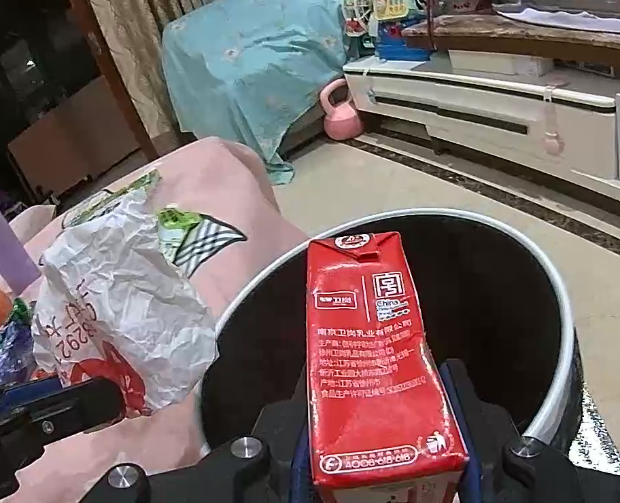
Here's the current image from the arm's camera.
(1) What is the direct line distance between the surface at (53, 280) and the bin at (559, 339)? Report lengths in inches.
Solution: Around 8.6 inches
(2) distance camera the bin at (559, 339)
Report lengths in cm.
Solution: Around 15.2 centimeters
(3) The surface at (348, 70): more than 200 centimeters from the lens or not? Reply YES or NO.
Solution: NO
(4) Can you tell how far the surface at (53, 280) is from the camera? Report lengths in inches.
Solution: Around 6.1 inches
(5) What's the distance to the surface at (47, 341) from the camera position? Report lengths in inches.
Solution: Around 6.0 inches
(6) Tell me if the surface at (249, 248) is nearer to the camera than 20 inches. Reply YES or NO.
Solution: YES
